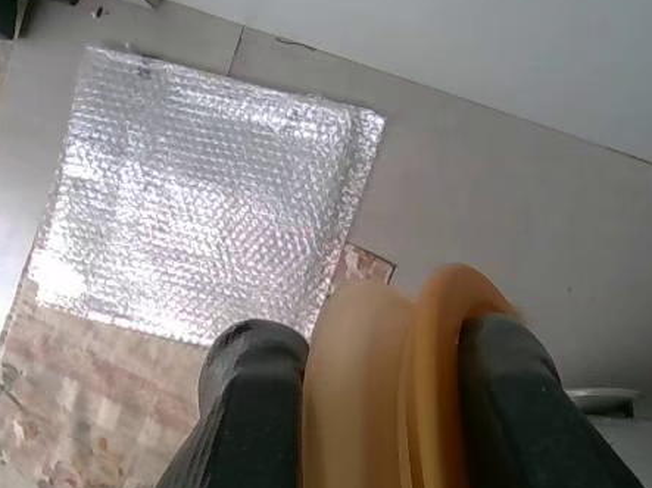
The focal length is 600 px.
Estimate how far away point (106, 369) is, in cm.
68.3
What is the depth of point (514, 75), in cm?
49.5
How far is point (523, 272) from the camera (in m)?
0.614
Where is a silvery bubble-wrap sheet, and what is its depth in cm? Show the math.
Location: (208, 188)
Opposite edges: (59, 173), (344, 242)
Size in pixels = √((344 - 59)² + (242 - 173)²) = 293 px
True size ≈ 32.5 cm
Depth = focal length · true size / size in pixels = 600 · 32.5 / 293 = 66.6 cm
